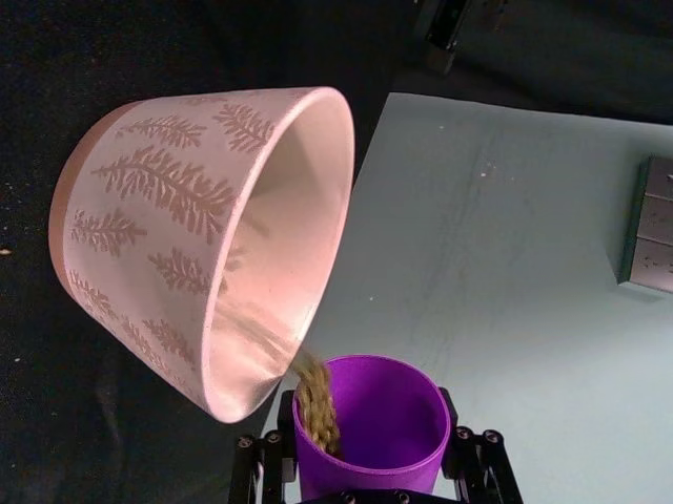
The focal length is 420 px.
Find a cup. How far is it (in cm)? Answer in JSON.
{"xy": [200, 207], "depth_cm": 11.2}
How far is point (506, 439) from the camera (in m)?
0.721
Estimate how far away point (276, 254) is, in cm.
22.9
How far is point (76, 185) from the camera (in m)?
0.136
